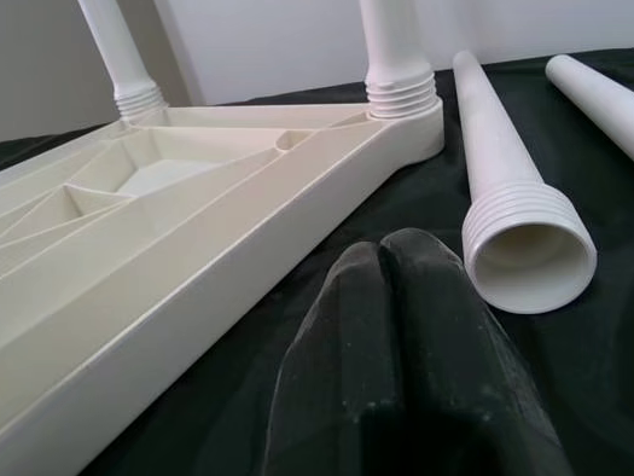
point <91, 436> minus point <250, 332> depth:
-3.9 cm
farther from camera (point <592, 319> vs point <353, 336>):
Point <592, 319>
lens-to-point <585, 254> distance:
17.0 cm
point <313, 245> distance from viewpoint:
26.7 cm
